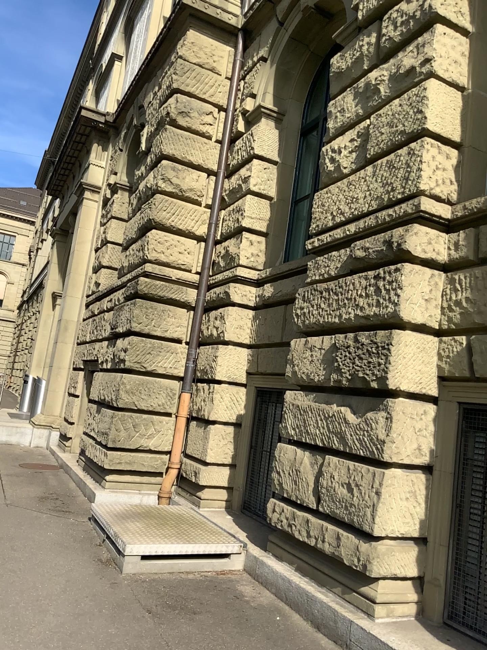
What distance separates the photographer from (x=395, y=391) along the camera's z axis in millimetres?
3971

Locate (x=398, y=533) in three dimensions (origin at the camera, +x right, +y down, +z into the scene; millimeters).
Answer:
(1098, 1517, 3816)

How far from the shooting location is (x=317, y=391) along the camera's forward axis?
4.73 metres

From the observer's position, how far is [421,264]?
13.4 feet

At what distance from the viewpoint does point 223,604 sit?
4238 millimetres

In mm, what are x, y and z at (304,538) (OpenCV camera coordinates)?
(513, 1827, 4488)

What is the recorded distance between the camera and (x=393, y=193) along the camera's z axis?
4461mm

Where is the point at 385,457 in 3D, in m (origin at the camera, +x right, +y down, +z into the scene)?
(1.04, 1.01, 3.94)

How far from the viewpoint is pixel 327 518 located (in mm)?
4285

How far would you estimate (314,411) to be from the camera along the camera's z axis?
184 inches

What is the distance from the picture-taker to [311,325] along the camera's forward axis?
4.98m

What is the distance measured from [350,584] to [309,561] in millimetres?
506

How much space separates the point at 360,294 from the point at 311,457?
1438 mm

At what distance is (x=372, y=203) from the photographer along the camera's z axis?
15.4ft

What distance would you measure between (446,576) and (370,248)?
255cm

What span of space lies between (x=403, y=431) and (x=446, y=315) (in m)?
0.94
